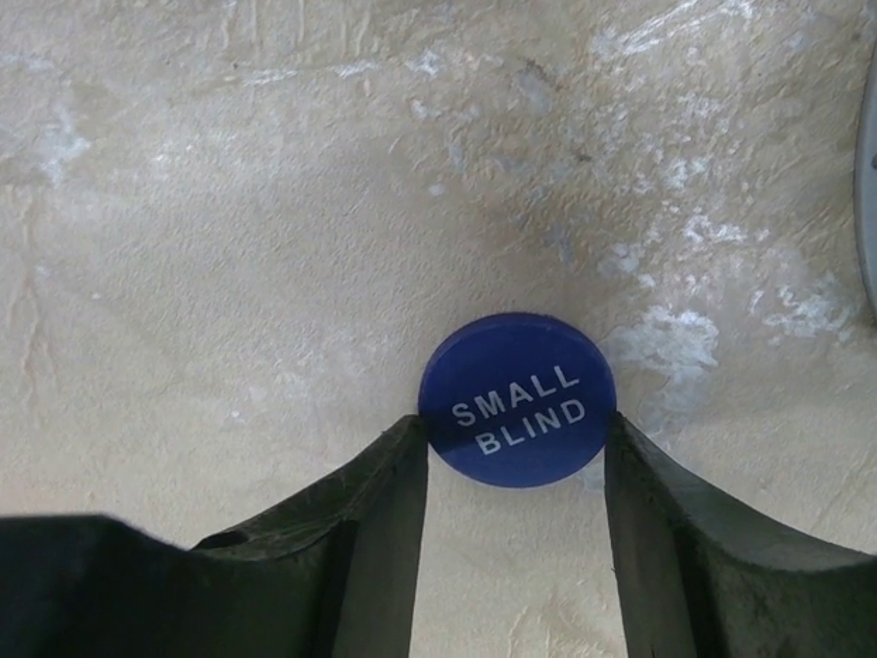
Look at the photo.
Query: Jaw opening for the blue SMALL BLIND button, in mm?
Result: 46
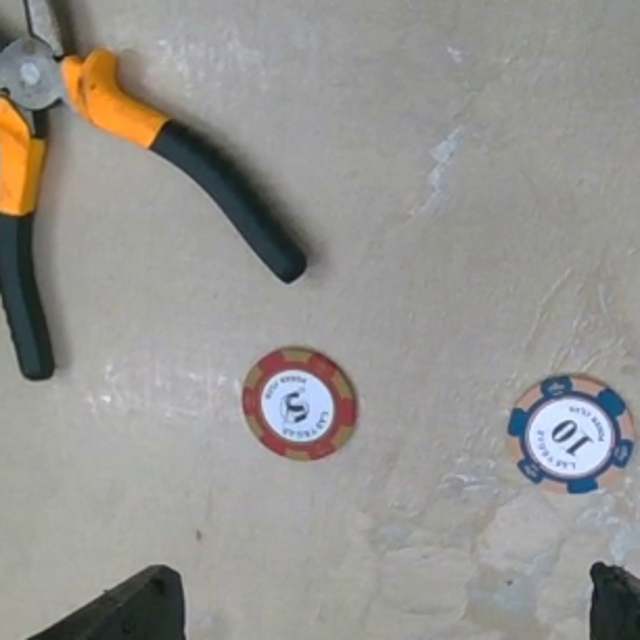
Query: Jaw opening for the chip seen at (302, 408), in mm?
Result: 40
